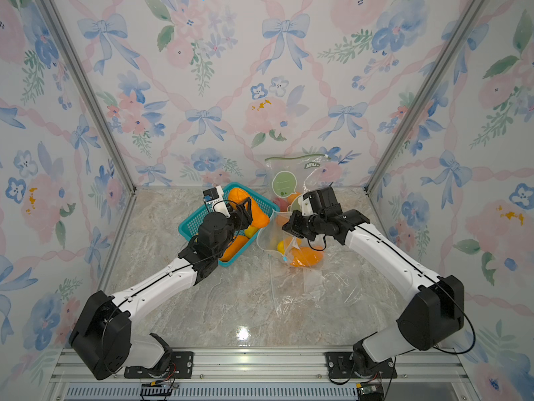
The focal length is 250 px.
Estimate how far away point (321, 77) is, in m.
0.873
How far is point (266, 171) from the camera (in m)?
0.954
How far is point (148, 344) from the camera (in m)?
0.592
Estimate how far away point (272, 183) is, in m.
0.970
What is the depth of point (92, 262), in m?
0.948
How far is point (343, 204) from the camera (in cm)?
117.7
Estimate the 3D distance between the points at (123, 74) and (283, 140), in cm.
65.4
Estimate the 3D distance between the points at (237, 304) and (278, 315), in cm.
14.8
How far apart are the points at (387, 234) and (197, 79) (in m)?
1.023
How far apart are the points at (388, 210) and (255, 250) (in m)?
0.636
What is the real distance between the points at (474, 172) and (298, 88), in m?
0.601
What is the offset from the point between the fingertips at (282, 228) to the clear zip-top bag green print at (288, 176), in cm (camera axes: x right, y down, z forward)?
4.9, -19.5, 13.5
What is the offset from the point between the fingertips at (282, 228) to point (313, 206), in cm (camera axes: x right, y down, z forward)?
5.4, -6.9, -16.3
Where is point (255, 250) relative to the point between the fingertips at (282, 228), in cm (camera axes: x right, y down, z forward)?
-7.6, 10.2, 17.8
